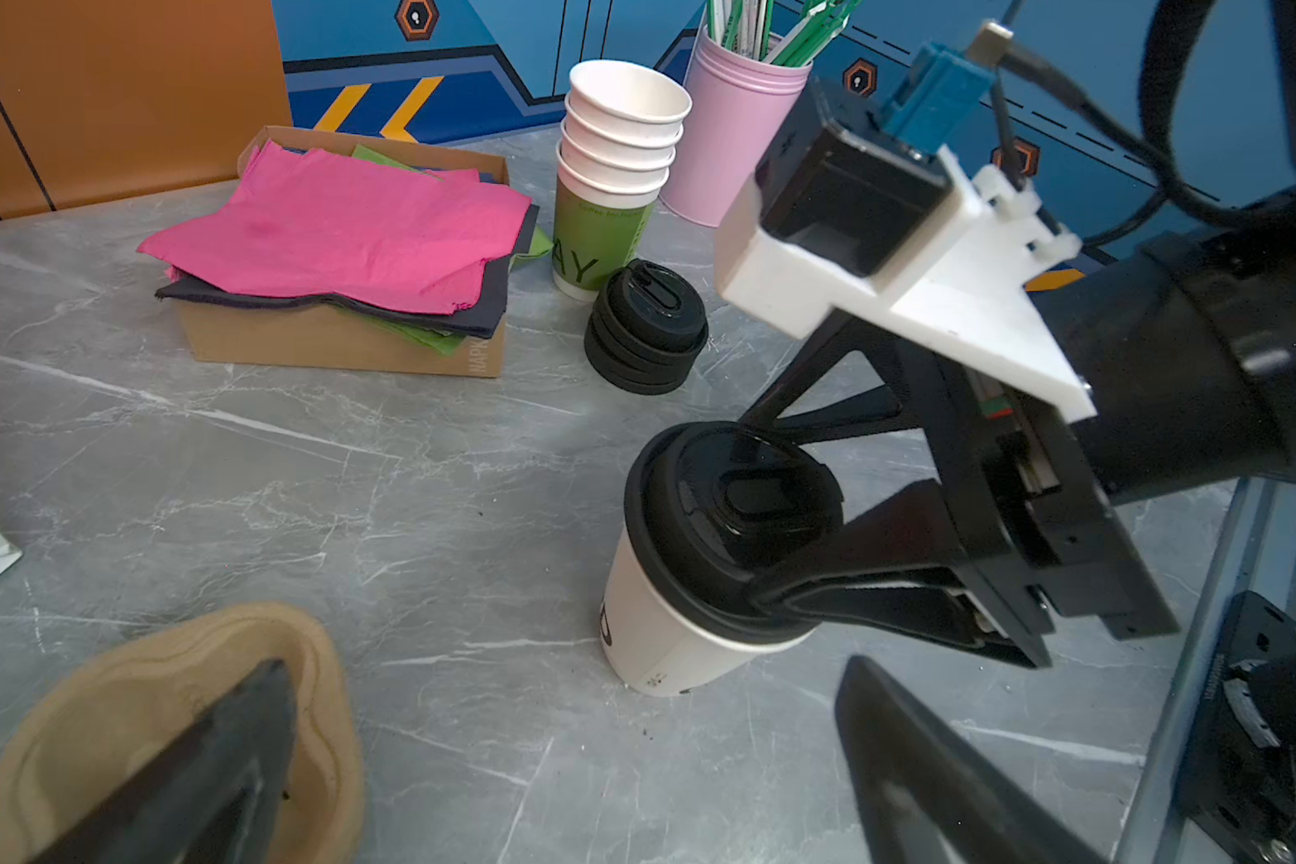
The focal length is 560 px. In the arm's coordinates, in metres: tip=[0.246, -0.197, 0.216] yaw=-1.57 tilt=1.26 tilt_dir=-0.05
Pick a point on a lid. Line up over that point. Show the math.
Lid: pixel (733, 496)
Spot straight below the gripper: (475, 859)
Error right in the image ≈ 0.078 m
Error up in the image ≈ 0.088 m
Image right, in the arm's axes = (cos(yaw), sin(yaw)) = (cos(-1.57), sin(-1.57)) = (0.001, -1.000)
Image up, in the arm's axes = (-sin(yaw), cos(yaw)) = (1.000, 0.001)
Move = error right × image right + error up × image up = 0.078 × (0.001, -1.000) + 0.088 × (1.000, 0.001) = (0.088, -0.078) m
Goal = tip + move = (0.246, -0.197) + (0.088, -0.078) = (0.334, -0.275) m
Distance to move = √(0.088² + (-0.078)²) = 0.118 m
Lined up before moving (within 0.02 m)? 0.118 ≥ 0.02, so no
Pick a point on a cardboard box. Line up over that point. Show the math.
Cardboard box: pixel (325, 334)
Spot straight below the gripper: (475, 859)
Error right in the image ≈ -0.128 m
Error up in the image ≈ 0.244 m
Image right, in the arm's axes = (cos(yaw), sin(yaw)) = (cos(-1.57), sin(-1.57)) = (0.001, -1.000)
Image up, in the arm's axes = (-sin(yaw), cos(yaw)) = (1.000, 0.001)
Move = error right × image right + error up × image up = -0.128 × (0.001, -1.000) + 0.244 × (1.000, 0.001) = (0.244, 0.128) m
Goal = tip + move = (0.246, -0.197) + (0.244, 0.128) = (0.490, -0.069) m
Distance to move = √(0.244² + 0.128²) = 0.276 m
Lined up before moving (within 0.02 m)? 0.276 ≥ 0.02, so no
